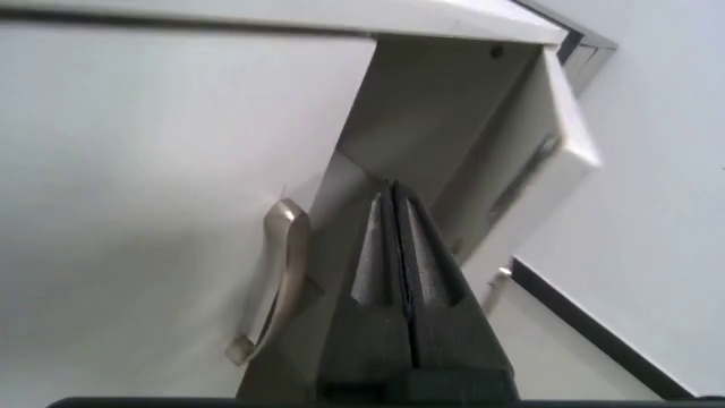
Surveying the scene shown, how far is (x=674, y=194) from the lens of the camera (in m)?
0.64

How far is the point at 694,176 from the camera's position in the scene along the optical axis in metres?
0.61

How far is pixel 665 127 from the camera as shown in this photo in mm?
612

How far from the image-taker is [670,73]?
0.59m

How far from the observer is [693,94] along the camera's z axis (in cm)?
58.0

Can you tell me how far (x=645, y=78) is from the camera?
607 millimetres

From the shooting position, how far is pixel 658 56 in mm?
586
